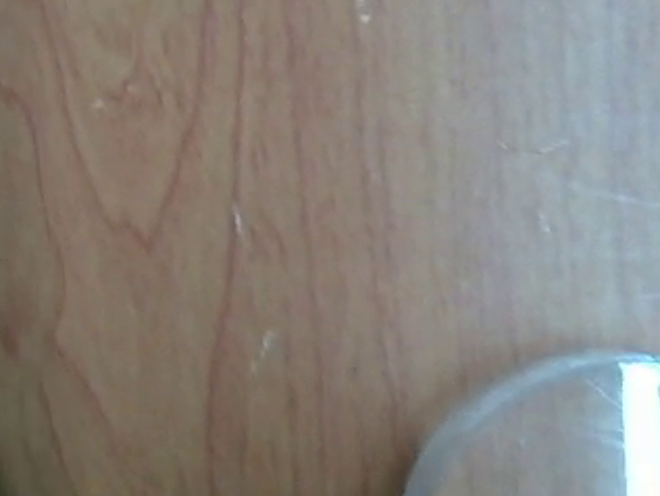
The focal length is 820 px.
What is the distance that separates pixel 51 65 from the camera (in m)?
0.12

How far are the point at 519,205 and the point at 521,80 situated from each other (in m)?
0.02

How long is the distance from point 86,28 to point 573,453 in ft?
0.33

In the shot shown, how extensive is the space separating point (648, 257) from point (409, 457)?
49 mm

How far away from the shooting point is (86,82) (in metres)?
0.12

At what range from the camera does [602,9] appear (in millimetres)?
129

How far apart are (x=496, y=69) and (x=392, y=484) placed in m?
0.07

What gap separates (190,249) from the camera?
12.4 cm

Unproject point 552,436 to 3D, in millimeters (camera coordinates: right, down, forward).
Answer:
(35, 29, 126)

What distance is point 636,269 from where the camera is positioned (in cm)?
12.8

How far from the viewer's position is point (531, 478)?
12.6 centimetres

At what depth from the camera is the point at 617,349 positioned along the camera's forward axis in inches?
5.01

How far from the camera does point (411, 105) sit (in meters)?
0.13

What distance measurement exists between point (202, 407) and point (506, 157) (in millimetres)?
61

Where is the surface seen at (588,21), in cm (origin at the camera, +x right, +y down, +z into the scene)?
(4.0, -3.5, 12.9)

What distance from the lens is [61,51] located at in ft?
0.41

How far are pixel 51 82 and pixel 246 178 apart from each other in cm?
3.3

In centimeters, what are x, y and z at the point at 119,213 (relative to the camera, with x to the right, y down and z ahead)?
(-3.2, -0.5, 12.4)
